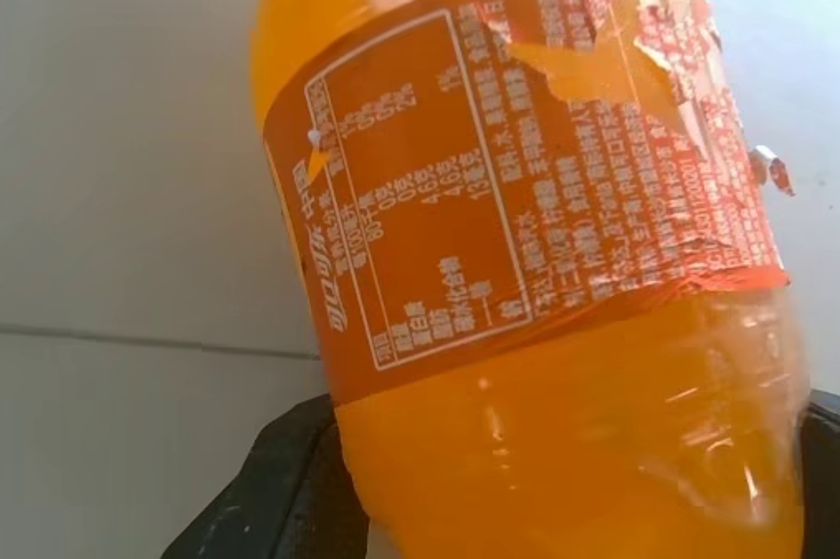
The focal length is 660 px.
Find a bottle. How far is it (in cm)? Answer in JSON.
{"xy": [549, 440], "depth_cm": 6.8}
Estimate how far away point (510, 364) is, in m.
0.067
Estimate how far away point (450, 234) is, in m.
0.066
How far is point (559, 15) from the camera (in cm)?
6.5
